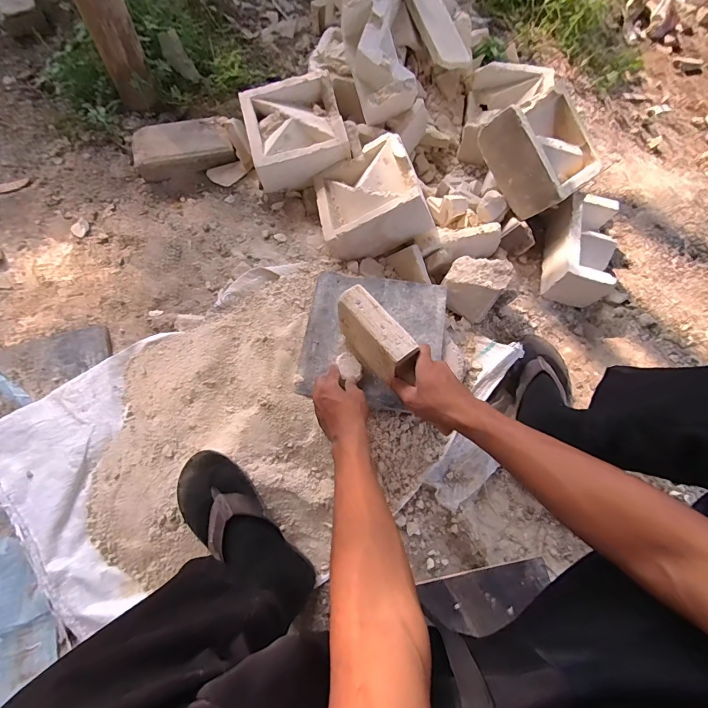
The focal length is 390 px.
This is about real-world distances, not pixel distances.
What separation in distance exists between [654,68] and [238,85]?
152.4cm

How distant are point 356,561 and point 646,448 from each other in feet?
1.212

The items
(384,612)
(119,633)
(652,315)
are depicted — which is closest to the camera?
(119,633)

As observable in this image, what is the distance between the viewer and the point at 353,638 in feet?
0.922

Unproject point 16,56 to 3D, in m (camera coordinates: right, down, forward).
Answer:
(-0.890, -0.784, 1.014)

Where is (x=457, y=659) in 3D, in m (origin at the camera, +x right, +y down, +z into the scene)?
(0.087, 0.257, 0.323)

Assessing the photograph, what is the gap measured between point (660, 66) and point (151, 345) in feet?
6.412

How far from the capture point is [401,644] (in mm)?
280

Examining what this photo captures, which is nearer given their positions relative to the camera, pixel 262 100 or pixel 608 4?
pixel 262 100

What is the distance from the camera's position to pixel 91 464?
64.1cm

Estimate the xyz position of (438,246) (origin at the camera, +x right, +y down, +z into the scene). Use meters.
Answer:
(0.164, -0.207, 0.744)

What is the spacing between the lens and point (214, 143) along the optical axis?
0.843 m

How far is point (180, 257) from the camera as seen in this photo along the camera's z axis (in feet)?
2.654

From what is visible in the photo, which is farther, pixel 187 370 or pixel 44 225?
pixel 44 225

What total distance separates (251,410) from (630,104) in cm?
157.1

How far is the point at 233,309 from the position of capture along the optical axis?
73.8 cm

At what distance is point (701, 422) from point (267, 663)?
45.1 centimetres

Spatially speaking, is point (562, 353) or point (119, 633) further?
point (562, 353)

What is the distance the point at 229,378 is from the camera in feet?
2.225

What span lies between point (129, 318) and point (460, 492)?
70.5 centimetres

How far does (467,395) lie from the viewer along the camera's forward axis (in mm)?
496

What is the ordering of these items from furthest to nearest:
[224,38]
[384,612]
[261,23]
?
[261,23] → [224,38] → [384,612]

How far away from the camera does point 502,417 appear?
457 millimetres
